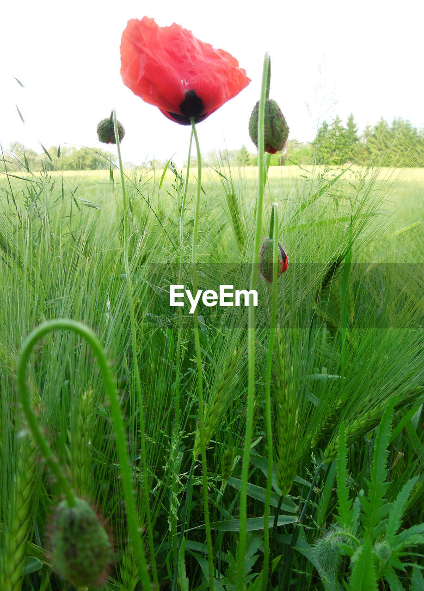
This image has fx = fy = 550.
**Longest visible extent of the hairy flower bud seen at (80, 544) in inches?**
1.0 in

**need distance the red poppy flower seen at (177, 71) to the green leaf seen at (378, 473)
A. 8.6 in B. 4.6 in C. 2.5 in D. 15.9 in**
A. 8.6 in

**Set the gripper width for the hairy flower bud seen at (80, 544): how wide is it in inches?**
0.6 in

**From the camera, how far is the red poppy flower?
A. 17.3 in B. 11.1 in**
B. 11.1 in

